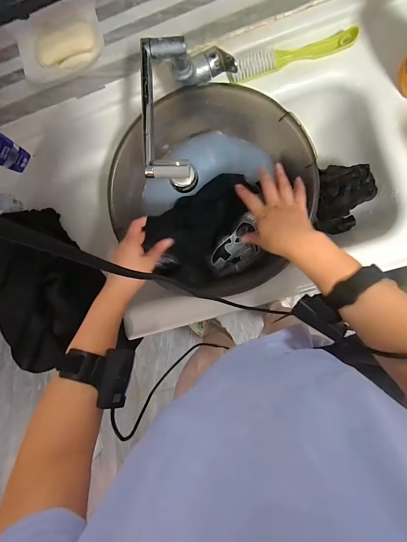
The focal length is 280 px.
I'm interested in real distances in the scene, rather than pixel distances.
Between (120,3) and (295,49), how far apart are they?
0.33 m

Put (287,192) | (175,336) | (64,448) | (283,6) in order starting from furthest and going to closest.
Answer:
(175,336) > (283,6) > (287,192) > (64,448)

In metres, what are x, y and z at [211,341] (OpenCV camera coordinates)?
(0.030, 0.272, 1.076)

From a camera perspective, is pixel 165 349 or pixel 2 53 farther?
pixel 165 349

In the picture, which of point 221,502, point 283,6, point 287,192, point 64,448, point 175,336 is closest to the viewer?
point 221,502

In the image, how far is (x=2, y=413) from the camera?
688mm

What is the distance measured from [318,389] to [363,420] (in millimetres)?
52

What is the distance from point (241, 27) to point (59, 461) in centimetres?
72.0

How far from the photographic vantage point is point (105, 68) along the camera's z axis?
0.53 metres

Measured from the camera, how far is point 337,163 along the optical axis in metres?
0.61

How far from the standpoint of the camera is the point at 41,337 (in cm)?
55.1

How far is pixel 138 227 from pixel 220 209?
19.4 cm

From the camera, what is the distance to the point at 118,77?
0.55 metres

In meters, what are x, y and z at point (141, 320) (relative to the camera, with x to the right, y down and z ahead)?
(-0.127, 0.103, 0.572)

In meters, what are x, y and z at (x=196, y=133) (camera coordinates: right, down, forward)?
(-0.014, -0.293, 0.590)

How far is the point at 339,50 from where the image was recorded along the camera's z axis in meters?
0.52

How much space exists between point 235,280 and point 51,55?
472 mm

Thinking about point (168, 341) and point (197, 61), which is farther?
point (168, 341)

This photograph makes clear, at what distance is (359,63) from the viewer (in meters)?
0.51

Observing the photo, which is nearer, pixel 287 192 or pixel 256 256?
pixel 287 192

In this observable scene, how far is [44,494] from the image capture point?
270 mm

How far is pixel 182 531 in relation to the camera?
0.18 meters

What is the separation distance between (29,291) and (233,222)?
423 mm
